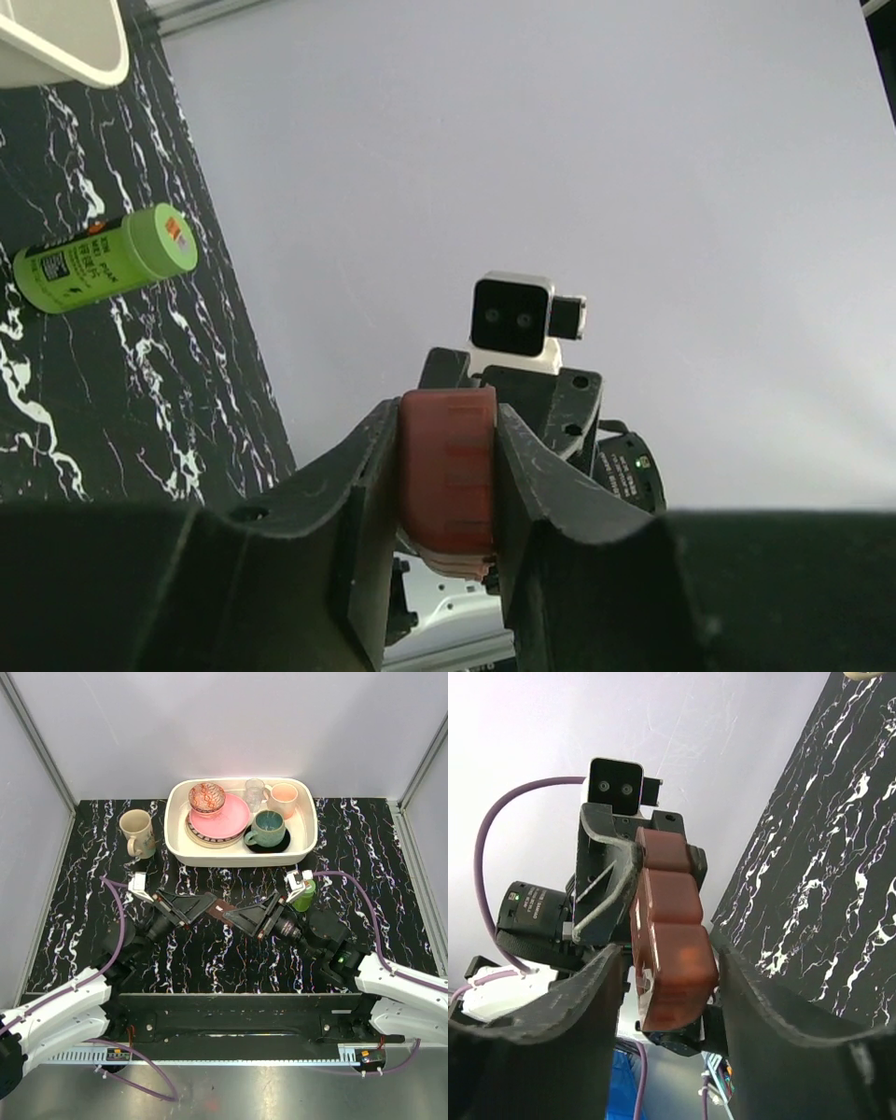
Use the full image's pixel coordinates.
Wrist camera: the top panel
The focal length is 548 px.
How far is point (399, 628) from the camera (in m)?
0.473
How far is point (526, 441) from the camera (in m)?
0.110
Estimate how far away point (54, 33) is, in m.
0.411
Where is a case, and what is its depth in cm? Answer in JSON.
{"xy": [449, 484], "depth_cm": 11.6}
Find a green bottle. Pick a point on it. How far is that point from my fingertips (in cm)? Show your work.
Where the fingertips would meet: at (442, 412), depth: about 14.9 cm
Green bottle: at (105, 259), depth: about 36.3 cm
Forward = object depth - fingertip depth = 36.3 - 14.9 = 21.4 cm
Right of the fingertips: about -22.9 cm
Down from the fingertips: about -7.4 cm
Distance = sqrt(forward^2 + right^2 + down^2) = sqrt(21.4^2 + (-22.9)^2 + (-7.4)^2) = 32.2 cm
